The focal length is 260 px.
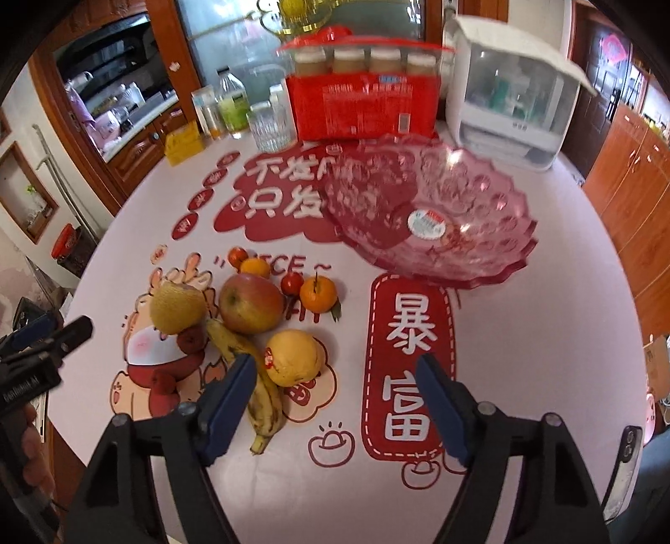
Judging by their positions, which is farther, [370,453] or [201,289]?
[201,289]

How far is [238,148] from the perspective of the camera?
49.7cm

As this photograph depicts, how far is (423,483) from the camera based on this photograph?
0.181 metres

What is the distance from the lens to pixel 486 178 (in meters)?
0.302

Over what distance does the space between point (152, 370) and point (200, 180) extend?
38.7 centimetres

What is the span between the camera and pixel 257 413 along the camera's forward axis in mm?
204

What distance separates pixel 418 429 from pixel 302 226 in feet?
0.945

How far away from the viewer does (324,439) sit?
214mm

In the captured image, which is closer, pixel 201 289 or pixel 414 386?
pixel 414 386

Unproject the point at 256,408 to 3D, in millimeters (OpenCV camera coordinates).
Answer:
(-72, 109, 205)

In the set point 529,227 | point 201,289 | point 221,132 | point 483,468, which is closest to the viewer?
point 483,468

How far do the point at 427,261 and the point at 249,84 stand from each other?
24.61 inches

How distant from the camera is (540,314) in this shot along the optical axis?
0.811ft

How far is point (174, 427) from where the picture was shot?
0.203 feet

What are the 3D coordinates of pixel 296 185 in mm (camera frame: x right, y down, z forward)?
(-65, -169, 394)

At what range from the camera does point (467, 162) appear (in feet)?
1.039

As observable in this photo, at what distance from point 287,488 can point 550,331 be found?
351 mm
